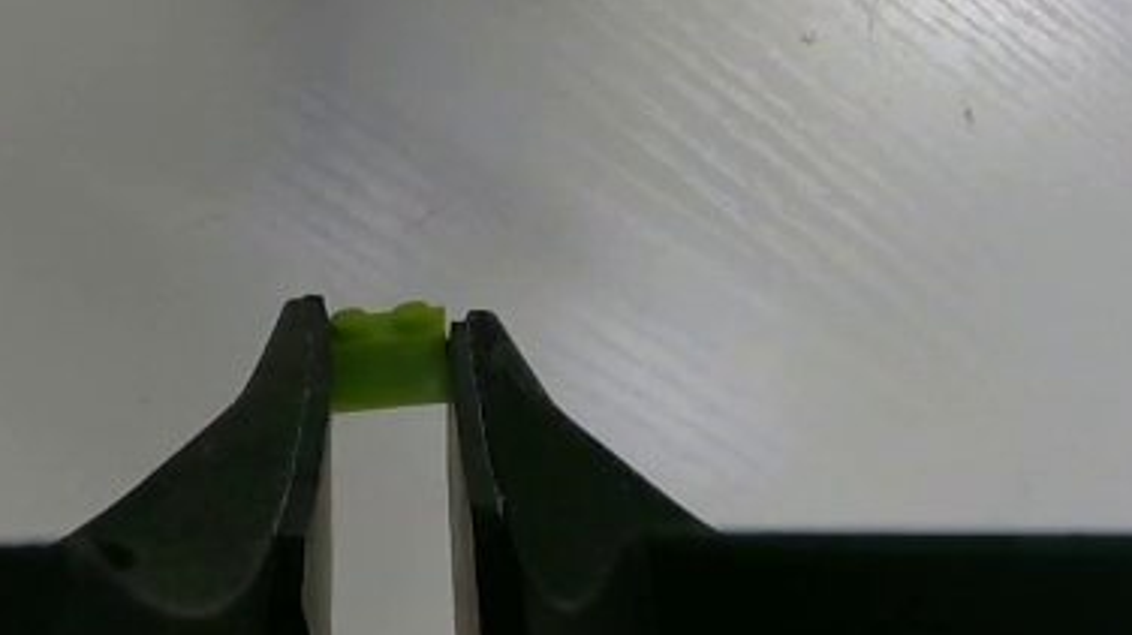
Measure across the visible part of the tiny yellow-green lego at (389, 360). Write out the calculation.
True size ≈ 1.1 cm
Opposite edges: (386, 313), (393, 406)
Size in pixels = √((393 − 386)² + (406 − 313)²) = 93 px
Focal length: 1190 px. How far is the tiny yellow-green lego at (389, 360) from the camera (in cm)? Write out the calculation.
Distance from the camera = focal length × true size ÷ size in pixels = 1190 × 1.1 ÷ 93 = 14.1 cm
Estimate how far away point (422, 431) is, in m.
0.242
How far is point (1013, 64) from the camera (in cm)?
20.0
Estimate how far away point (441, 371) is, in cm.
14.2
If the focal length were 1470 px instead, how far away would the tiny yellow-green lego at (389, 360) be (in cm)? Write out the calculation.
Distance from the camera = focal length × true size ÷ size in pixels = 1470 × 1.1 ÷ 93 = 17.4 cm
